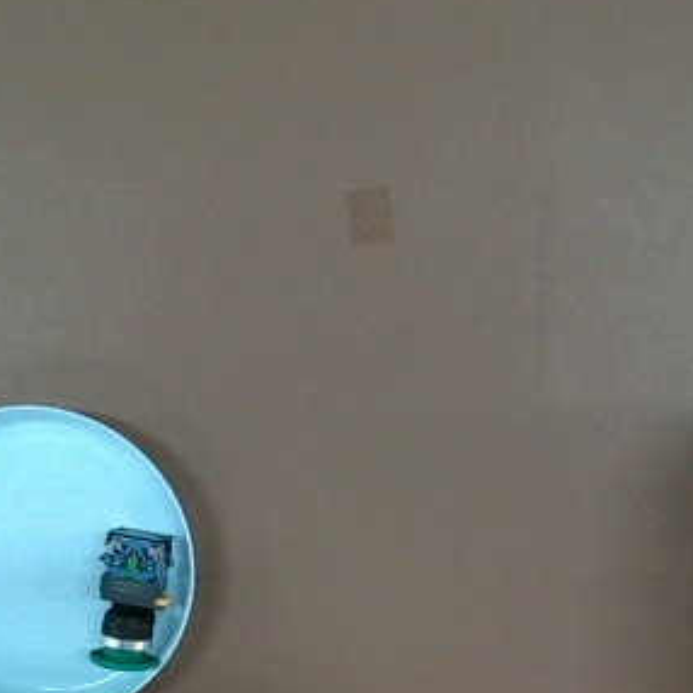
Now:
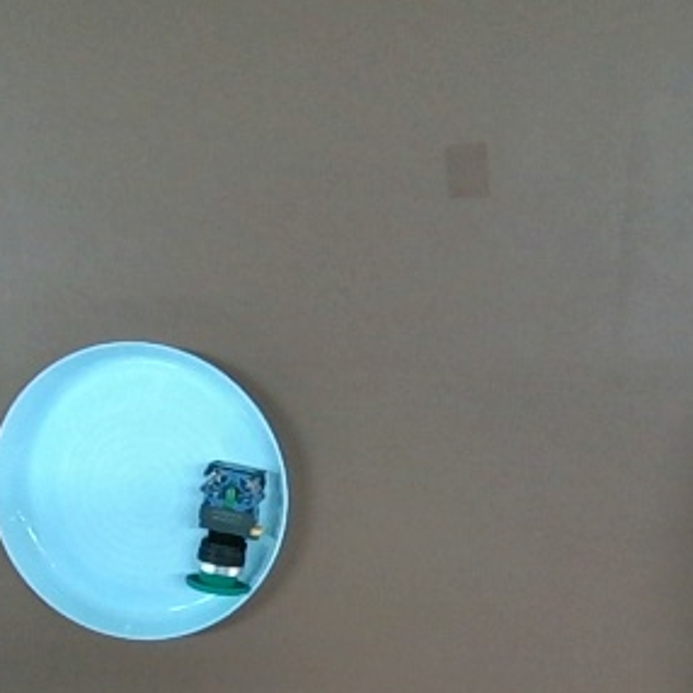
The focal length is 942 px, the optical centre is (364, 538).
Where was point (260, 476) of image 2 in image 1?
[165, 542]
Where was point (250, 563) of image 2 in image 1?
[159, 635]
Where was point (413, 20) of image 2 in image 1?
[306, 64]
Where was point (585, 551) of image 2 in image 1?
[515, 610]
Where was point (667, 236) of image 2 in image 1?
[583, 275]
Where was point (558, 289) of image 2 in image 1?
[472, 335]
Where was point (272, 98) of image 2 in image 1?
[164, 148]
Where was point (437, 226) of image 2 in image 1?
[341, 274]
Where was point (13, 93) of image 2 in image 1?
out of view
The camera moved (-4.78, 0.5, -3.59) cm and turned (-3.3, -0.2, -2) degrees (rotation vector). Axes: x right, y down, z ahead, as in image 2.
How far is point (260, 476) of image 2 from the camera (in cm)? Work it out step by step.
Match in image 1: (165, 542)
Lens distortion: small
Corrected for the turn = (165, 542) rotated by (3.3, 0.2, 2) degrees = (169, 481)
Shift in x = 169 − 260 = -91 px
Pixels from centre = 169 − 364 = -195 px
Depth = (focal length × move right − pixels from centre × move ahead) / shift = (942 × (-4.78) − (-195) × (-3.59)) / (-91) = (-4502.76 − 700.05) / (-91) = -5202.81 / (-91) = 57.2 cm
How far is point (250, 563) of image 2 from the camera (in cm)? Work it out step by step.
Match in image 1: (159, 635)
Lens distortion: small
Corrected for the turn = (159, 635) rotated by (3.3, 0.2, 2) degrees = (161, 573)
Shift in x = 161 − 250 = -89 px
Pixels from centre = 161 − 364 = -203 px
Depth = (focal length × move right − pixels from centre × move ahead) / shift = (942 × (-4.78) − (-203) × (-3.59)) / (-89) = (-4502.76 − 728.77) / (-89) = -5231.53 / (-89) = 58.8 cm
